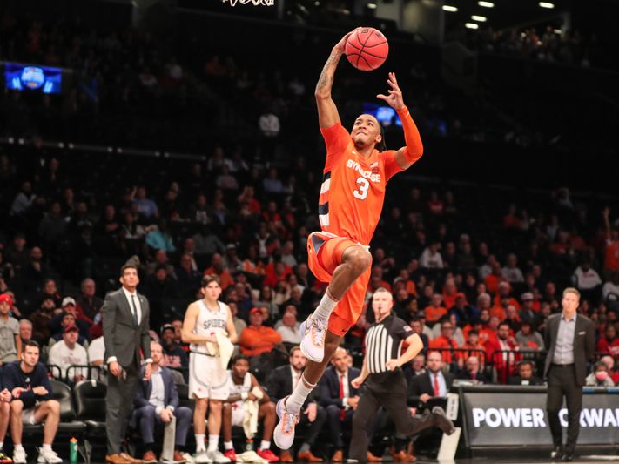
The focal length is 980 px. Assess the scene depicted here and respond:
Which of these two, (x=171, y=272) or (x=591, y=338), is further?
(x=171, y=272)

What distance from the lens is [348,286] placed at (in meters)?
7.67

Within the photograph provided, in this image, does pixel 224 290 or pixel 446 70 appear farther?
pixel 446 70

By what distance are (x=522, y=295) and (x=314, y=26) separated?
12.9 metres

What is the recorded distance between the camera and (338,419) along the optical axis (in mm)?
13533

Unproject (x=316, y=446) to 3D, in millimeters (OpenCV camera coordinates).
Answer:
(99, 3045, 13923)

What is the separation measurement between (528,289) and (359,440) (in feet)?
30.4

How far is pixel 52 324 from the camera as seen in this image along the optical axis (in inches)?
550

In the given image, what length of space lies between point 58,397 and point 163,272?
423 cm

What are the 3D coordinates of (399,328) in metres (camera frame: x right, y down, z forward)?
(1.14, 1.22, 12.40)

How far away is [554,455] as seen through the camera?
13.7 m

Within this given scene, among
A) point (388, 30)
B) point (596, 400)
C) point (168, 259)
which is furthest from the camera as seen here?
point (388, 30)

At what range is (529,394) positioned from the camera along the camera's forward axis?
1458 centimetres

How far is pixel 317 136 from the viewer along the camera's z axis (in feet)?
79.3

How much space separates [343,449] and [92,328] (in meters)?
4.03

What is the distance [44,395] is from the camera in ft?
39.8

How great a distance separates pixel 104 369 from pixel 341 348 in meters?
3.37

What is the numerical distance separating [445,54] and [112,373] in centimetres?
2233

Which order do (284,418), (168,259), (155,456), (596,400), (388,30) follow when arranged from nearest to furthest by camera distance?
(284,418) < (155,456) < (596,400) < (168,259) < (388,30)

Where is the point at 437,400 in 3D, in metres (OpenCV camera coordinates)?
(1.86, 2.44, 14.23)

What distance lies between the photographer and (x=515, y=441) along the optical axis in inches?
561

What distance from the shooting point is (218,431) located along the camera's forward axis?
12.4 metres

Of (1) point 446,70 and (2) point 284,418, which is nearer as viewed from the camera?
(2) point 284,418
